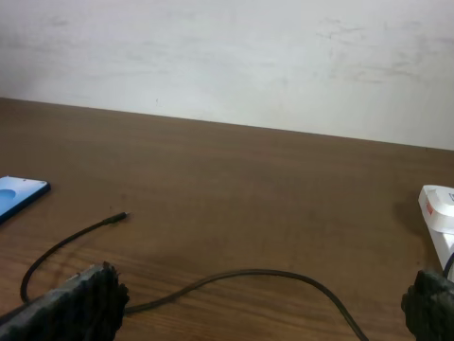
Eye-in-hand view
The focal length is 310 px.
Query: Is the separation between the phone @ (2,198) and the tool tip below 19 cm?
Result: no
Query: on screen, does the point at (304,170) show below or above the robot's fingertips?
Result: above
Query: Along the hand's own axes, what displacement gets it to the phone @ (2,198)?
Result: 33.3 cm left, 11.9 cm down and 25.6 cm forward
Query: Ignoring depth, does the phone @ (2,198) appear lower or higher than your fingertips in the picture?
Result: higher
